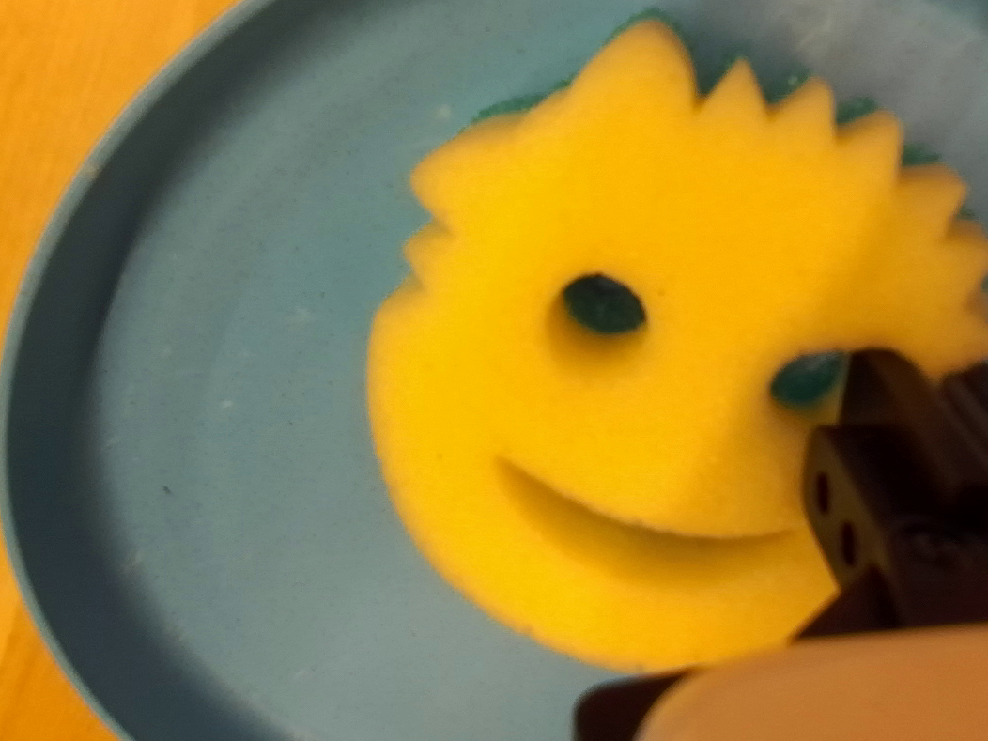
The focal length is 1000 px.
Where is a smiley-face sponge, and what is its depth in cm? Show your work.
Pixel: (683, 243)
Opposite edges: (472, 599), (826, 87)
Span in pixels = sqrt((826 - 472)^2 + (599 - 87)^2) = 622 px
True span: about 9.9 cm
Distance from the camera = focal length * true span / span in pixels = 1000 * 9.9 / 622 = 15.9 cm
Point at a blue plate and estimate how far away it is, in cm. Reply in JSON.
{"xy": [314, 686], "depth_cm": 24.9}
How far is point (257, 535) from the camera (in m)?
0.221
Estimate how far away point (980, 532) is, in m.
0.117
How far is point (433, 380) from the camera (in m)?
0.160
